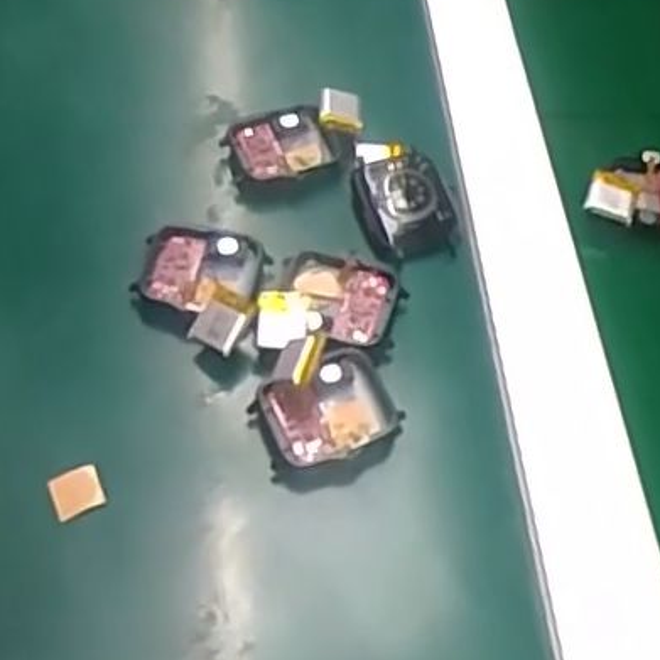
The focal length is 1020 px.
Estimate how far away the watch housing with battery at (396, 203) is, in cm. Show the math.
Edges: (396, 144), (396, 265)
Real size ≈ 4.8 cm
Apparent size = 265 - 144 = 121 px
Distance from the camera = focal length × real size / apparent size = 1020 × 4.8 / 121 = 40.5 cm
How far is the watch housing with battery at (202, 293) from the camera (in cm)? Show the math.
Edges: (142, 262), (255, 303)
Real size ≈ 4.4 cm
Apparent size = √((255 - 142)² + (303 - 262)²) = 120 px
Distance from the camera = focal length × real size / apparent size = 1020 × 4.4 / 120 = 37.4 cm
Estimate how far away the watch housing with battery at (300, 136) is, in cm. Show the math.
Edges: (228, 163), (361, 114)
Real size ≈ 5.9 cm
Apparent size = √((361 - 228)² + (163 - 114)²) = 142 px
Distance from the camera = focal length × real size / apparent size = 1020 × 5.9 / 142 = 42.4 cm
